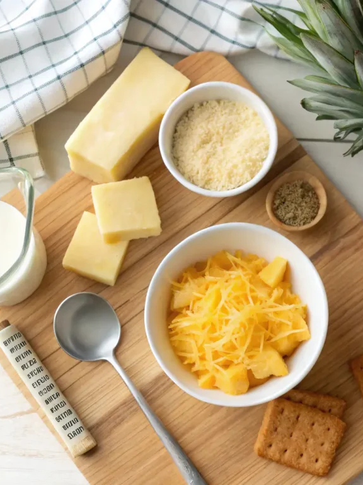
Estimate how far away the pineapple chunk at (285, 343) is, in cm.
57.4
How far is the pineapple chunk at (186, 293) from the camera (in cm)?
58.5
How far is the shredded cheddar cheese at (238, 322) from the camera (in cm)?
57.2
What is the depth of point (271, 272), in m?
0.586
